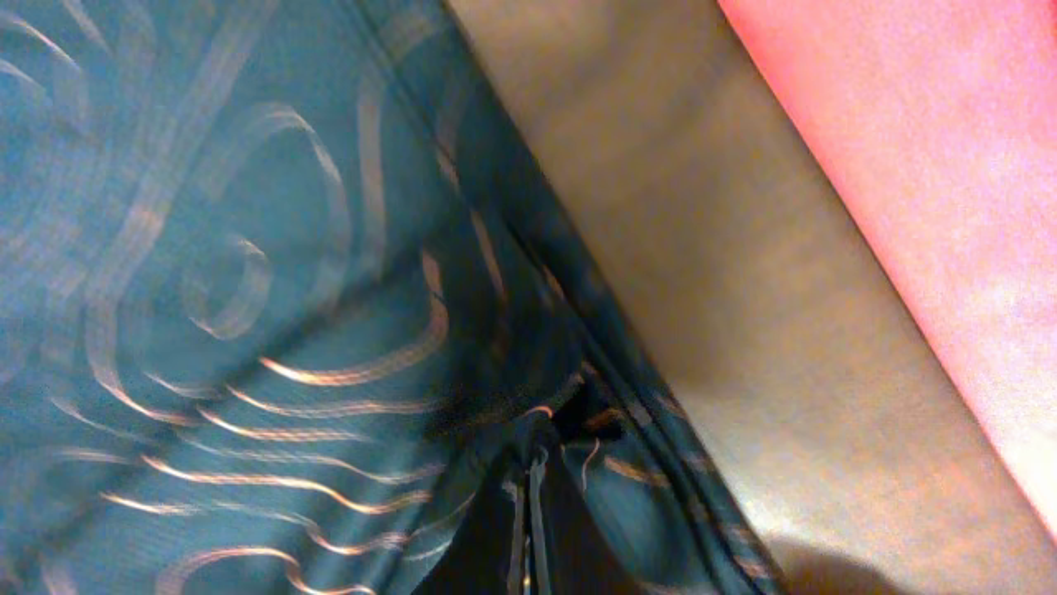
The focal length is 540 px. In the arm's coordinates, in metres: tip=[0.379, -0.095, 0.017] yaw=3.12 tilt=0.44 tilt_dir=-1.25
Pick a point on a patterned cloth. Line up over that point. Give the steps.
Patterned cloth: pixel (306, 299)
Going straight down, the gripper lands at: (540, 449)
Gap right in the image ≈ -0.058 m
Gap up in the image ≈ 0.033 m
Image right, in the arm's axes = (cos(yaw), sin(yaw)) = (cos(3.12), sin(3.12)) = (-1.000, 0.022)
Image up, in the arm's axes = (-sin(yaw), cos(yaw)) = (-0.022, -1.000)
Move = gap right · image right + gap up · image up = -0.058 · (-1.000, 0.022) + 0.033 · (-0.022, -1.000) = (0.057, -0.034) m
New position = tip + move = (0.379, -0.095) + (0.057, -0.034) = (0.436, -0.129) m
Distance to move = √(0.057² + (-0.034)²) = 0.066 m
Already lined up (within 0.02 m)? 0.066 ≥ 0.02, so no
